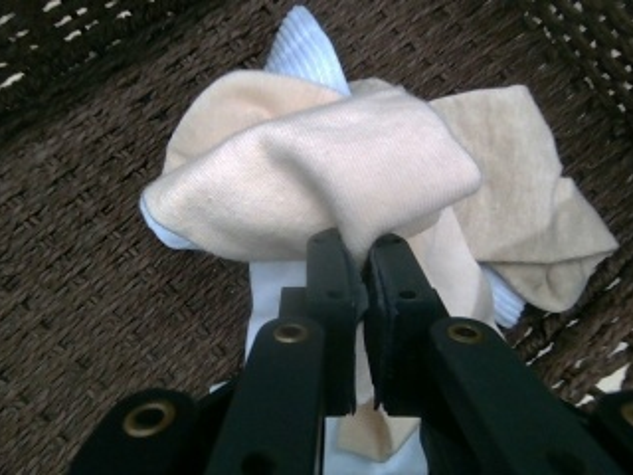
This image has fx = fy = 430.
Q: Find the distance between the wicker basket at pixel [42, 327] and the camera.
(A) 0.186 m (B) 0.055 m (C) 0.101 m (D) 0.340 m
A: (A) 0.186 m
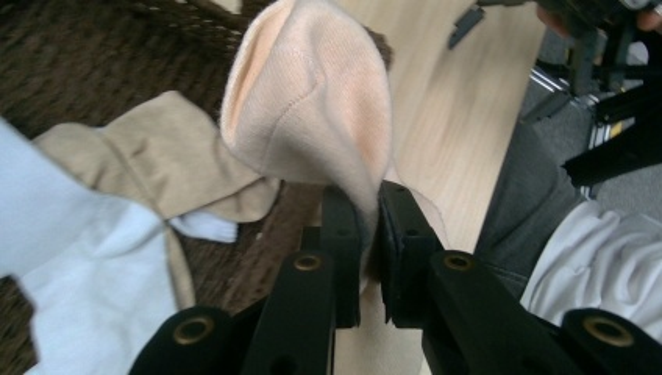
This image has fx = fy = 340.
Q: Find the distance between the peach sock at pixel [313, 102] and the camera.
(A) 0.050 m (B) 0.076 m
A: (B) 0.076 m
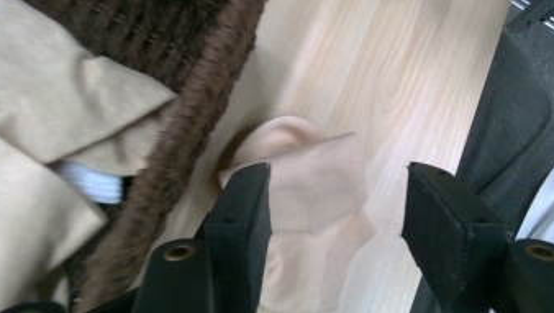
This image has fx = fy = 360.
Q: Find the distance between the light wooden table at pixel [382, 63] and the camera.
(A) 0.045 m (B) 0.081 m (C) 0.146 m (D) 0.263 m
A: (D) 0.263 m
